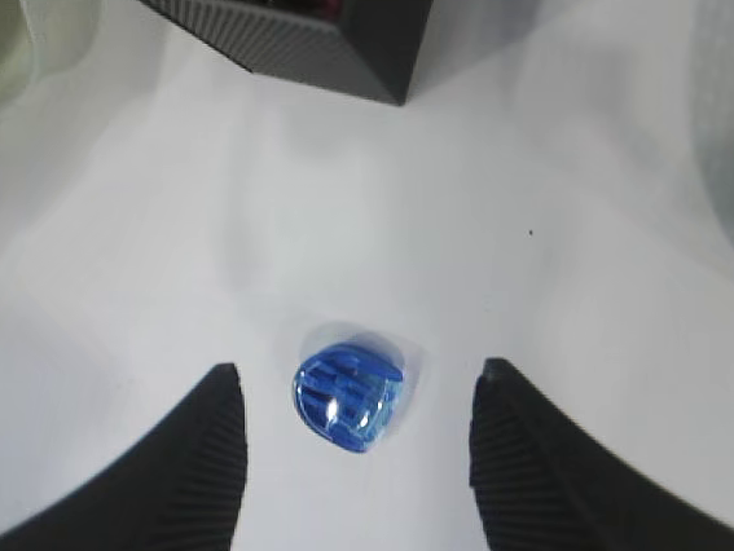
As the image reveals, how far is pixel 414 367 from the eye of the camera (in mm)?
261

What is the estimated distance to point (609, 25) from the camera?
9.46 inches

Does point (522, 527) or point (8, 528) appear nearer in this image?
point (522, 527)

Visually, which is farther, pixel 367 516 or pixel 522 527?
pixel 367 516

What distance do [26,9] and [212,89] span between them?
0.075m

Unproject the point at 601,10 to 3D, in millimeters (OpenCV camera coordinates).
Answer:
(89, -101, 241)

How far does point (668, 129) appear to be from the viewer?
0.237 metres

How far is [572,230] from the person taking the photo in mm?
246

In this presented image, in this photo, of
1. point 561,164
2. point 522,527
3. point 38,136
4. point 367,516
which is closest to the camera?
point 522,527

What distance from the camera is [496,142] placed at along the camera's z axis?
0.823ft

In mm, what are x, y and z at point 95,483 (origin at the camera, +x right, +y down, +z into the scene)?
(-34, 26, 80)

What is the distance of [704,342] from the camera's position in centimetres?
23.7

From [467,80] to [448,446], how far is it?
147mm

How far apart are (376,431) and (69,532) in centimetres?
19.0

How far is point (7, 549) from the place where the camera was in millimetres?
66

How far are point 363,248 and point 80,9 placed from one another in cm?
17.0

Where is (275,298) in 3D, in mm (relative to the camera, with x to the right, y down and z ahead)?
(-39, 10, 272)

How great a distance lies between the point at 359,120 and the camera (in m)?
0.262

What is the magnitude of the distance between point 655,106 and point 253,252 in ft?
0.557

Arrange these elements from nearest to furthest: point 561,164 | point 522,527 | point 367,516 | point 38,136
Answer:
point 522,527
point 561,164
point 367,516
point 38,136

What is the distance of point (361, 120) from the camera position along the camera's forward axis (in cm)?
26.2

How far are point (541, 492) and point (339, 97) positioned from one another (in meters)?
0.210
